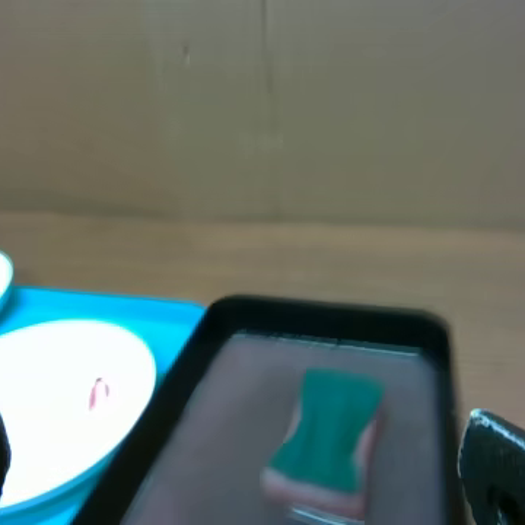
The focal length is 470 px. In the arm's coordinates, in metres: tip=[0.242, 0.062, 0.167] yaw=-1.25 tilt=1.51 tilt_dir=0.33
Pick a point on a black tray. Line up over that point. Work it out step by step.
Black tray: pixel (180, 479)
Going straight down, the gripper lands: below the image
Offset right in the image ~ -0.052 m
Offset up in the image ~ 0.126 m
Image right, in the arm's axes = (cos(yaw), sin(yaw)) = (cos(-1.25), sin(-1.25)) = (0.315, -0.949)
Image up, in the arm's axes = (-sin(yaw), cos(yaw)) = (0.949, 0.315)
Move = offset right * image right + offset up * image up = -0.052 * (0.315, -0.949) + 0.126 * (0.949, 0.315) = (0.103, 0.089) m
New position = tip + move = (0.242, 0.062) + (0.103, 0.089) = (0.345, 0.151) m
Length of the move = sqrt(0.103**2 + 0.089**2) = 0.136 m
Lined up before the move (within 0.02 m)? 0.136 >= 0.02, so no
